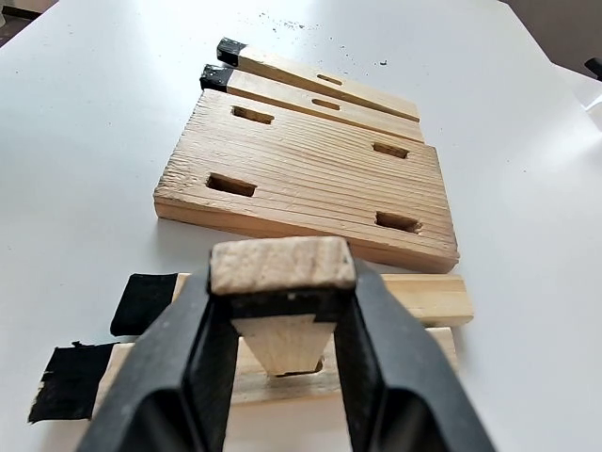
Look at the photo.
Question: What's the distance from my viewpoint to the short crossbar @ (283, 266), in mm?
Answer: Approx. 71 millimetres.

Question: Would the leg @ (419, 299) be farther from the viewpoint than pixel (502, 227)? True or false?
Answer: False.

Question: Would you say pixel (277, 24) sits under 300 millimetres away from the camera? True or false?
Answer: False.

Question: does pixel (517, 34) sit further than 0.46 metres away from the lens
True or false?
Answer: True.

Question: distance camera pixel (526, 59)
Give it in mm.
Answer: Approx. 534 millimetres.

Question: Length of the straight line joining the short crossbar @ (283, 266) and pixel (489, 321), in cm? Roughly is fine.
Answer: Approx. 23 centimetres.

